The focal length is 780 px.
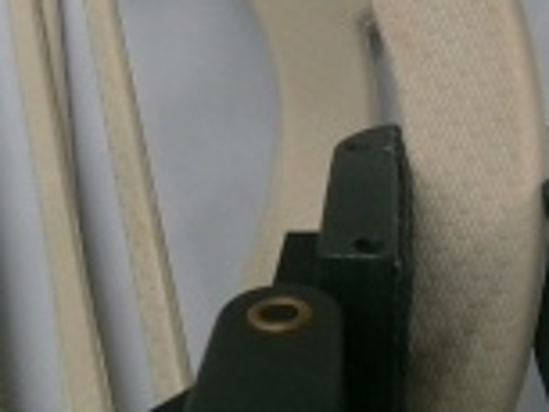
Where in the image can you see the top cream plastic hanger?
(468,59)

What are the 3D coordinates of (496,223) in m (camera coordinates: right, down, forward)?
(0.025, 0.002, 0.085)

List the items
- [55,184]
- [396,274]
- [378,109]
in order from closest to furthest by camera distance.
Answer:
[396,274] → [378,109] → [55,184]

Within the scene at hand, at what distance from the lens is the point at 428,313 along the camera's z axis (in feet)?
0.294

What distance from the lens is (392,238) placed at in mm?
75

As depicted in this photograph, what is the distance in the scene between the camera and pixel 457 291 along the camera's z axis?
0.088 metres

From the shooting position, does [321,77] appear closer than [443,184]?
No

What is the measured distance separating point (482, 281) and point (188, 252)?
3.17 inches

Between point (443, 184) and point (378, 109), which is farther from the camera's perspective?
point (378, 109)

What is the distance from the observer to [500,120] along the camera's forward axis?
0.277 ft

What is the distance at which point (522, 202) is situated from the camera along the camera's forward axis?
0.276 ft

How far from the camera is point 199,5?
0.173m

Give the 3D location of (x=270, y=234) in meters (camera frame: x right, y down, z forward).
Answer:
(0.000, 0.005, 0.147)

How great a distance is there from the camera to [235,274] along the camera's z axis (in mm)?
150

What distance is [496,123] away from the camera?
85 millimetres

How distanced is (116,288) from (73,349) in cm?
1.3

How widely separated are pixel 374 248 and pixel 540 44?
0.090m

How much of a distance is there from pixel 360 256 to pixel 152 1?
0.121 metres
